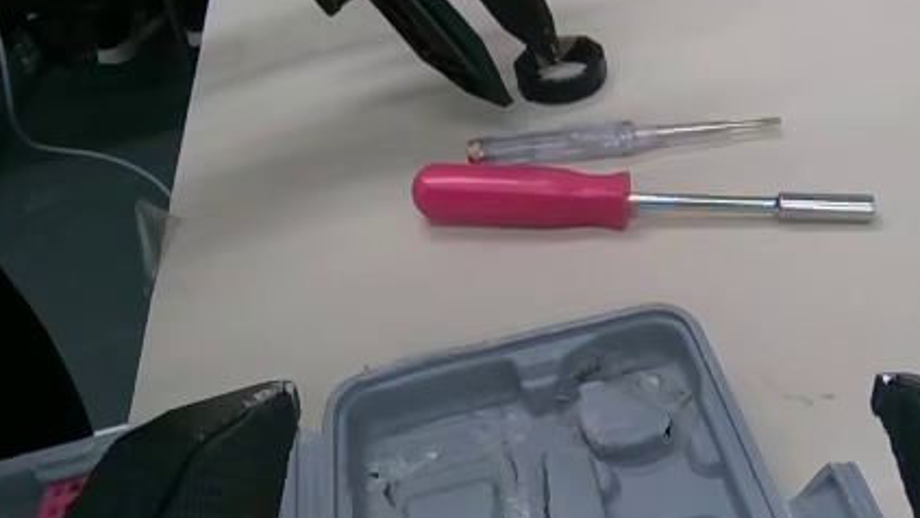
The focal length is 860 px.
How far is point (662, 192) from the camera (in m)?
0.349
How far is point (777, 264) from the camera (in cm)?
30.8
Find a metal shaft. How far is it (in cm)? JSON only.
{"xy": [812, 207], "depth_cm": 31.7}
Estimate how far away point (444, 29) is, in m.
0.374
